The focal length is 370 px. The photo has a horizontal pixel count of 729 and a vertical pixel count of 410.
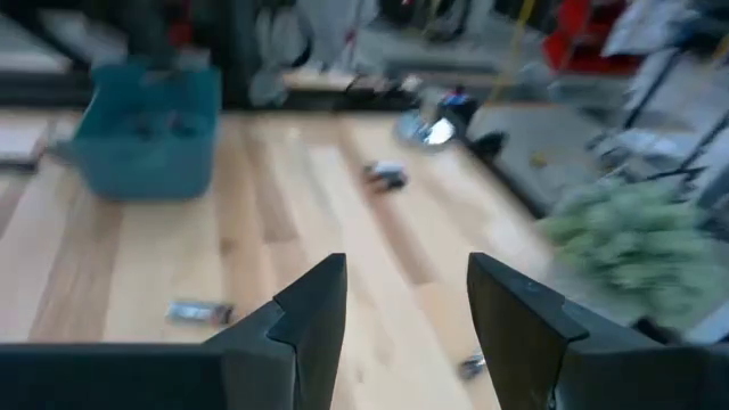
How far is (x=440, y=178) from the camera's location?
552 mm

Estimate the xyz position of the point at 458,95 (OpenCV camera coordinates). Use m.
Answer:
(0.517, -0.657, 2.166)

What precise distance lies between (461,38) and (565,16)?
5.015ft

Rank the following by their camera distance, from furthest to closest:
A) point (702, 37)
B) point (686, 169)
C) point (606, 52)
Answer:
point (606, 52) → point (686, 169) → point (702, 37)

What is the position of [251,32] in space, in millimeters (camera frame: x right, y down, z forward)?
(-172, -250, 525)

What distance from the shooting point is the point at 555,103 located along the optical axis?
3.725 meters

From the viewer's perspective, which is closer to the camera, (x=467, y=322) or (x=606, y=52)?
(x=467, y=322)

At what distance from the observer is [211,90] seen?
505 millimetres

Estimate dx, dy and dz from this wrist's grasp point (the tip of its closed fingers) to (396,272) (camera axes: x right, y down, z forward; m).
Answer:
(0.017, 0.051, 0.278)

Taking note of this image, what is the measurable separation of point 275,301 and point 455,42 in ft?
16.975

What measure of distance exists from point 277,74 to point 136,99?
22.7 cm

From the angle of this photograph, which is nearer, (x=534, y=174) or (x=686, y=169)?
(x=534, y=174)

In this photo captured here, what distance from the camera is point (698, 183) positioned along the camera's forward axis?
271.9 centimetres

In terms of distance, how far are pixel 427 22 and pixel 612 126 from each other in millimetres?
2501

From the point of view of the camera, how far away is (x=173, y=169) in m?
0.370

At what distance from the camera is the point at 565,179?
252.1cm

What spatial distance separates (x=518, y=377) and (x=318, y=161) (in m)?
0.472

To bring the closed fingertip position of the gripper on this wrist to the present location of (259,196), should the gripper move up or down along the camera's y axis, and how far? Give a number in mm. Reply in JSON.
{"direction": "up", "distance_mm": 31}

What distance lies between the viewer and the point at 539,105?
3.615m

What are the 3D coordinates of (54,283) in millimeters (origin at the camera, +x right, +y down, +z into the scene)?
(-263, 64, 302)

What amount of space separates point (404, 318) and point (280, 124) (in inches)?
14.86

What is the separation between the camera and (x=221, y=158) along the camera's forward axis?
0.482 meters

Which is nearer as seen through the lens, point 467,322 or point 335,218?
point 467,322

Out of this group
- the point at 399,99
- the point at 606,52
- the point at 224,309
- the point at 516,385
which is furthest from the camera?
the point at 606,52

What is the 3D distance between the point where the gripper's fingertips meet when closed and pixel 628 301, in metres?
0.286

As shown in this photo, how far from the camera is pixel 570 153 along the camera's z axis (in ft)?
9.487

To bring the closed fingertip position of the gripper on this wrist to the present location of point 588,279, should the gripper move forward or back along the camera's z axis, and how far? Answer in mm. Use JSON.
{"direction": "forward", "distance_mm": 210}
